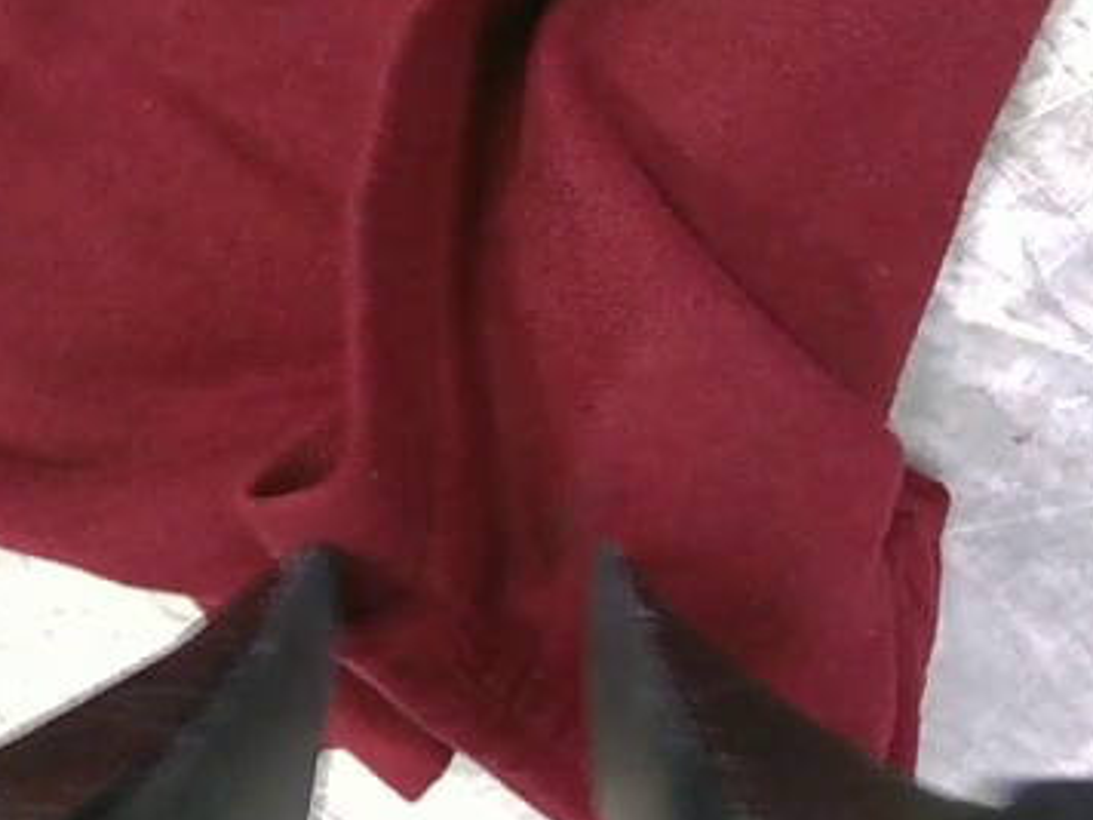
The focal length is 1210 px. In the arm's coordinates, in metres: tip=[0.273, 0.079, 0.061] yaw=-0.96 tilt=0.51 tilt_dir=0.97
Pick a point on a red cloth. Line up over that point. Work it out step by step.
Red cloth: at (35, 109)
Spot straight below the gripper: (494, 499)
Error right in the picture ≈ -0.073 m
Error up in the picture ≈ 0.049 m
Picture right, in the arm's axes = (cos(yaw), sin(yaw)) = (cos(-0.96), sin(-0.96)) = (0.574, -0.819)
Picture up, in the arm's axes = (-sin(yaw), cos(yaw)) = (0.819, 0.574)
Move = error right · picture right + error up · picture up = -0.073 · (0.574, -0.819) + 0.049 · (0.819, 0.574) = (-0.002, 0.088) m
New position = tip + move = (0.273, 0.079) + (-0.002, 0.088) = (0.271, 0.167) m
Length of the move = √((-0.002)² + 0.088²) = 0.088 m
Lined up before moving (within 0.02 m)? 0.088 ≥ 0.02, so no
